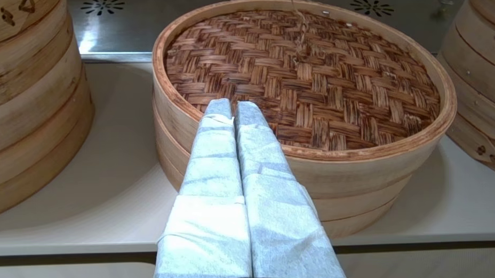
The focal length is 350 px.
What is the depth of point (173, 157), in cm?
32.0
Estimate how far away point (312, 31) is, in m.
0.365
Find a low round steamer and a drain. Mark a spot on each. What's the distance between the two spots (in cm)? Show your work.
Low round steamer: pixel (340, 174), depth ~ 24.0 cm
Drain: pixel (98, 5), depth ~ 60.0 cm
Gap in the image plane ~ 36.8 cm
Depth gap = 60.0 - 24.0 = 36.0 cm
Total distance = sqrt(gap in the image plane**2 + depth gap**2) = sqrt(36.8**2 + 36.0**2) = 51.5 cm
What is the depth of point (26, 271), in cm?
32.2
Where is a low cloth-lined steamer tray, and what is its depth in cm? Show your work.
Pixel: (347, 85)
Edge pixels: (154, 62), (429, 153)
Apparent size = sqrt((429 - 154)**2 + (153 - 62)**2) = 290 px
Actual size ~ 23.6 cm
Distance = focal length * actual size / apparent size = 350 * 23.6 / 290 = 28.5 cm
